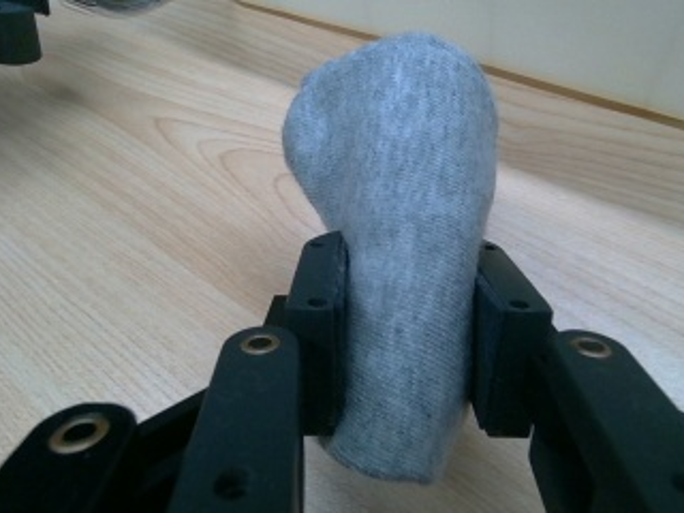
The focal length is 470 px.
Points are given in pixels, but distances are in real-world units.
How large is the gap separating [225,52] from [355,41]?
0.217ft

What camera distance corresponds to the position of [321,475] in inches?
4.65

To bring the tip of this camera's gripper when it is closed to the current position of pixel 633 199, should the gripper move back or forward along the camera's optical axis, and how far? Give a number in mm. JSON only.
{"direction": "forward", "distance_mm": 28}

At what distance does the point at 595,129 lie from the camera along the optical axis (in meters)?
0.158

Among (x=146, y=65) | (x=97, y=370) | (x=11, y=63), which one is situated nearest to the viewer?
(x=97, y=370)

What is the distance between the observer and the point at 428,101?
0.260 feet

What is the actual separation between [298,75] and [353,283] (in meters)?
0.151

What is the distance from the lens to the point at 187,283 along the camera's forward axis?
16.0cm

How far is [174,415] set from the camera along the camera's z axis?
0.066 meters

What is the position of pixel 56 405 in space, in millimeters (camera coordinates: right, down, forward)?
(-87, 46, 145)

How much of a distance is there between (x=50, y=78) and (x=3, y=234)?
0.106 m

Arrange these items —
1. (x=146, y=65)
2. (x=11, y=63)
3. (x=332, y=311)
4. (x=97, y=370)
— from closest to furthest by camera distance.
(x=332, y=311)
(x=97, y=370)
(x=11, y=63)
(x=146, y=65)

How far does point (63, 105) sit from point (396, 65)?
0.219 m

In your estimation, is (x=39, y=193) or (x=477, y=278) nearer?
(x=477, y=278)

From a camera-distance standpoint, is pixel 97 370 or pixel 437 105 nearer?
pixel 437 105

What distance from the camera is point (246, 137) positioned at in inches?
7.60

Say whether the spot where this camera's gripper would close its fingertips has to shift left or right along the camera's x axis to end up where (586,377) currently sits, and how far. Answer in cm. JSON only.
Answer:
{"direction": "right", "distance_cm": 1.9}

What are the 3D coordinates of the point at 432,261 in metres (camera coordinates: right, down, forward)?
(0.016, 0.001, 0.081)

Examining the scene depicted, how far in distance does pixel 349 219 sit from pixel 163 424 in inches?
1.89

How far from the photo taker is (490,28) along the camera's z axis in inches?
6.48

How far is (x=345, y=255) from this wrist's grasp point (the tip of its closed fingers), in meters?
0.024

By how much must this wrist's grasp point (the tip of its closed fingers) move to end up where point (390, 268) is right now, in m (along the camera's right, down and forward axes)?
(-0.005, -0.004, -0.030)

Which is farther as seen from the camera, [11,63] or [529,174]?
[11,63]

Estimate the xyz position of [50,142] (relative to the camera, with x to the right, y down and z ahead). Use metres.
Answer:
(-0.135, -0.053, 0.220)

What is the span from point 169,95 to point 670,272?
0.213 m

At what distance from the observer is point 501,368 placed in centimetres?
7.4

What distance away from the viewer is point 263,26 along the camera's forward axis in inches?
9.29
